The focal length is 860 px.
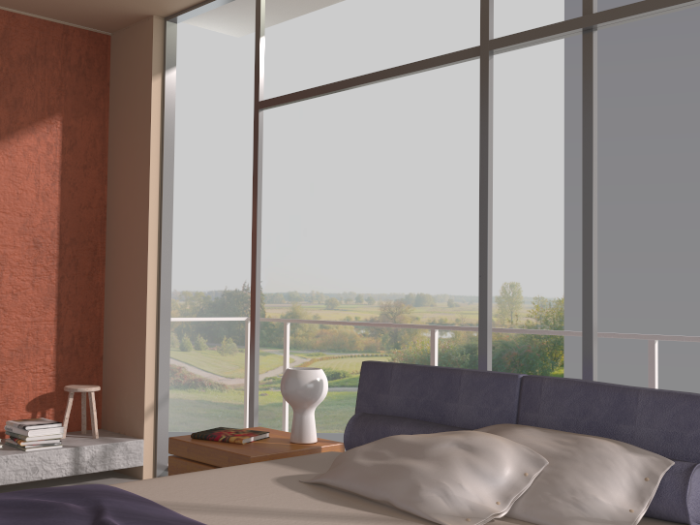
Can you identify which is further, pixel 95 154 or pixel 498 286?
pixel 498 286

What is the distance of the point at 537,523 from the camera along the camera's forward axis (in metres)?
2.59

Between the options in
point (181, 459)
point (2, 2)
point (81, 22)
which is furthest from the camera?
point (81, 22)

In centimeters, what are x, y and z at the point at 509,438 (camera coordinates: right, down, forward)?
(54, 60, 295)

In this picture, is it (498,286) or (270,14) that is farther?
(498,286)

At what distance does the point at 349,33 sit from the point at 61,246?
60.3 ft

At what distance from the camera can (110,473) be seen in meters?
5.90

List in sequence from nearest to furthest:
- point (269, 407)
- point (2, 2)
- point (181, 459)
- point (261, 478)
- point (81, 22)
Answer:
point (261, 478) → point (181, 459) → point (2, 2) → point (81, 22) → point (269, 407)

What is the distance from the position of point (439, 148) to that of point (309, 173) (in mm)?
3571

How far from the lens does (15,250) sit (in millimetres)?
5688

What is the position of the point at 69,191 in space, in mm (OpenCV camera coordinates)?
(-1983, -503, 5976)

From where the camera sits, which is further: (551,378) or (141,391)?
(141,391)

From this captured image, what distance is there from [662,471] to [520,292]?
2098 centimetres

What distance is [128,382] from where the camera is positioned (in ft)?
19.3

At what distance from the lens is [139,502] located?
267cm

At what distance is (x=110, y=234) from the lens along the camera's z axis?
6125mm

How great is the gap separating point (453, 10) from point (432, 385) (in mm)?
21368

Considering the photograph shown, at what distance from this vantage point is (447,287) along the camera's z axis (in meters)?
23.1

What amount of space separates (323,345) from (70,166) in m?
17.1

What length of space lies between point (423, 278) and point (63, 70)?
17669 mm

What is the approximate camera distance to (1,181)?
5.63 m

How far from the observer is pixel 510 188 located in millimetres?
23410

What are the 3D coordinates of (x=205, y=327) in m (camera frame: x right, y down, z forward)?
(-3.80, 1.72, 22.47)
